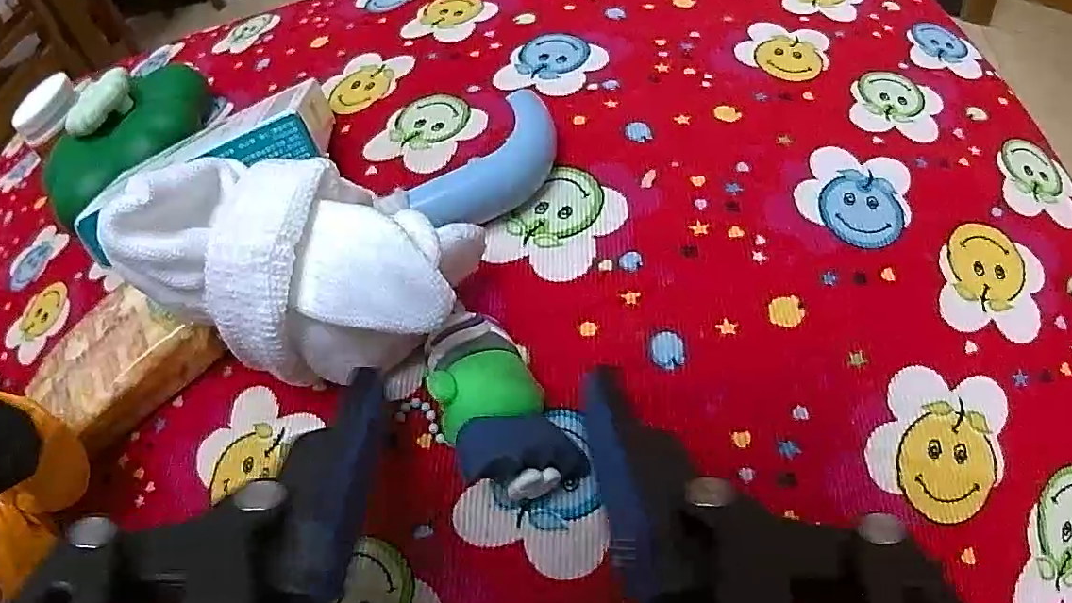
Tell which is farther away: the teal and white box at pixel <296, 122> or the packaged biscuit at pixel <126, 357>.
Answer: the teal and white box
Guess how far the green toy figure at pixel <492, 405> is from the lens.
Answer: about 0.110 meters
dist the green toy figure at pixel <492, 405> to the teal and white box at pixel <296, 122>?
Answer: about 0.099 meters
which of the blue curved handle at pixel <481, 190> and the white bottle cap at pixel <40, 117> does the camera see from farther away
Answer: the white bottle cap
